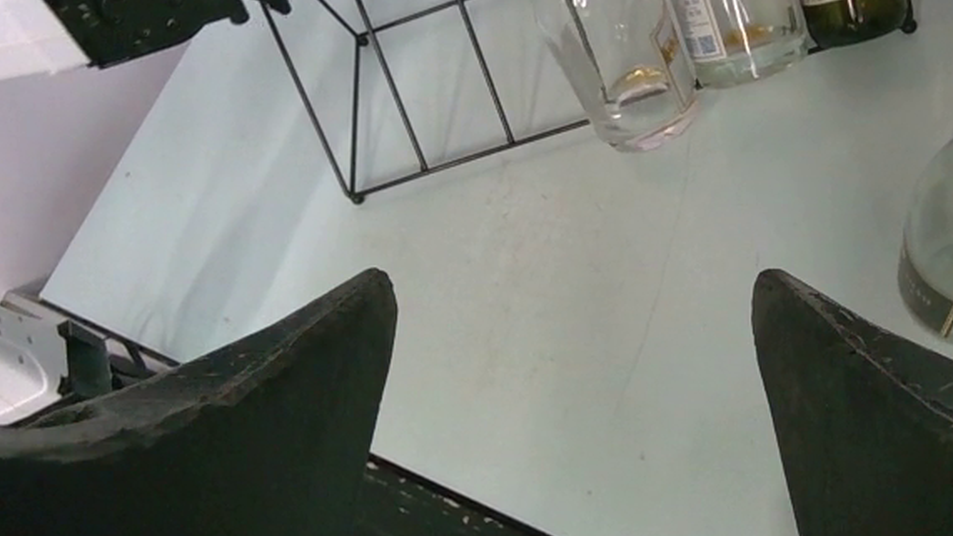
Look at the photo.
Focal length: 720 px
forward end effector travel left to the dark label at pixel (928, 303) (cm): 13
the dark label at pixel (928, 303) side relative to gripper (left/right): right
